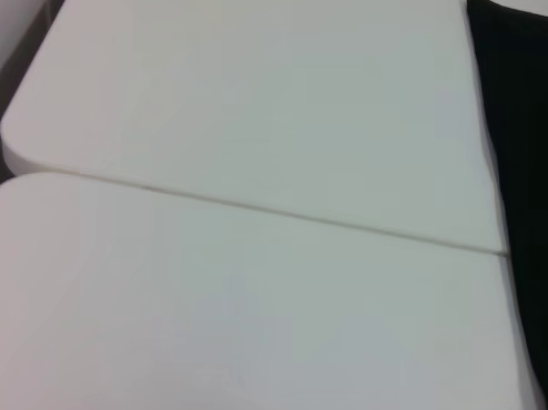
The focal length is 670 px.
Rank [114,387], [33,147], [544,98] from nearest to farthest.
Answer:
[114,387]
[33,147]
[544,98]

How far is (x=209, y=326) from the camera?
0.296 meters

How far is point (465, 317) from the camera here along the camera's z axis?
0.328m

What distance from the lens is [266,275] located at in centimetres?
32.2

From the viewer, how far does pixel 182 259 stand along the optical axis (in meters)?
0.318

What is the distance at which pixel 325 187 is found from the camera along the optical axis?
0.370 m

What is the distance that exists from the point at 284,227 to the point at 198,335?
0.080 meters

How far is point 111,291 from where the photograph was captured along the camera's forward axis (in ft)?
0.978

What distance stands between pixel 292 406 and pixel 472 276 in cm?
12.7

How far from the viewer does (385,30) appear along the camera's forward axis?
0.492 meters

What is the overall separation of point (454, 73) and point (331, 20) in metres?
0.095

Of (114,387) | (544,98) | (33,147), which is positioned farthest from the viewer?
(544,98)

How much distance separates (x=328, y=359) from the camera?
0.972 feet

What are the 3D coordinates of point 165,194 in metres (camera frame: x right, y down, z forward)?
(-0.055, -0.005, 0.344)

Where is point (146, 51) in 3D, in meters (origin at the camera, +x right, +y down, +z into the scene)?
(-0.078, -0.094, 0.422)

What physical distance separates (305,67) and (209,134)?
0.100 m

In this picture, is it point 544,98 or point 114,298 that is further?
point 544,98

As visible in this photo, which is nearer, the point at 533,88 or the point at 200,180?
the point at 200,180

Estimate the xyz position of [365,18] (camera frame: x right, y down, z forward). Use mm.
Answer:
(66, -136, 497)

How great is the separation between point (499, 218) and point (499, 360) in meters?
0.096

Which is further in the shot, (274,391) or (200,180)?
(200,180)

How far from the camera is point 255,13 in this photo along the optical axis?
47.6cm

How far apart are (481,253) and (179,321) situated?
16.9 cm
